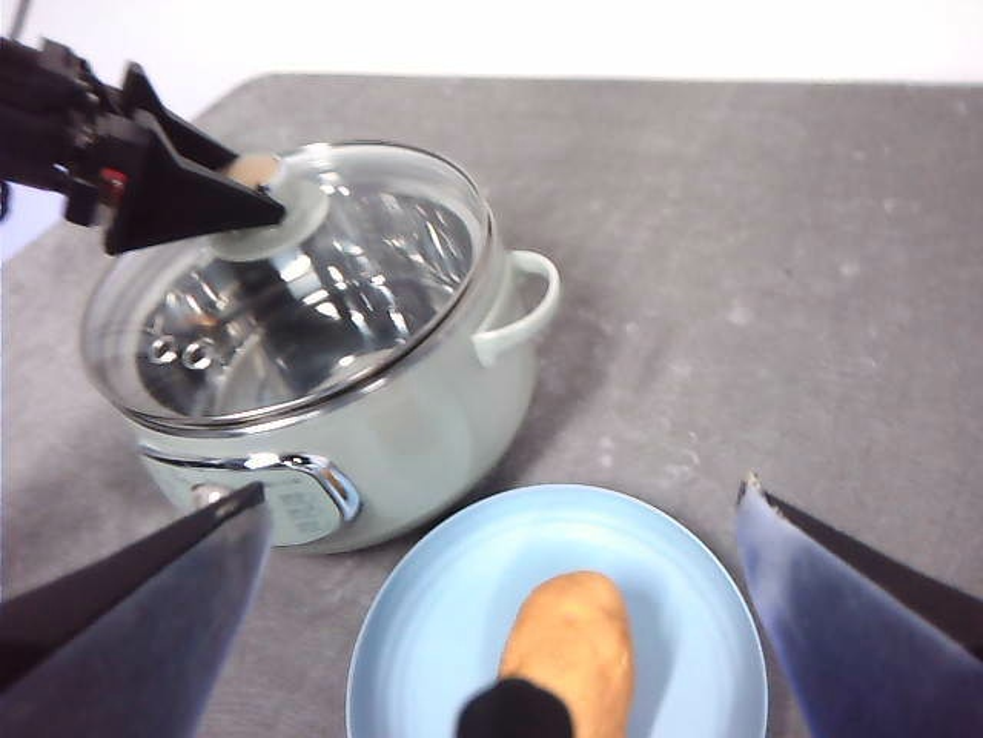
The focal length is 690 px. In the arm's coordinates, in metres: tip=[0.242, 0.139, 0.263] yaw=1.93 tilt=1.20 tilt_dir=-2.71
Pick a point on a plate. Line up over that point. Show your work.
Plate: pixel (441, 614)
Where the gripper would land: below the image
Offset right in the image ≈ -0.072 m
Offset up in the image ≈ 0.106 m
Image right, in the arm's axes = (cos(yaw), sin(yaw)) = (cos(1.93), sin(1.93)) = (-0.352, 0.936)
Image up, in the arm's axes = (-sin(yaw), cos(yaw)) = (-0.936, -0.352)
Move = offset right * image right + offset up * image up = -0.072 * (-0.352, 0.936) + 0.106 * (-0.936, -0.352) = (-0.074, -0.105) m
Goal = tip + move = (0.242, 0.139) + (-0.074, -0.105) = (0.168, 0.034) m
Distance to move = sqrt((-0.074)^2 + (-0.105)^2) = 0.128 m
Lined up before the move (within 0.02 m)? 0.128 >= 0.02, so no
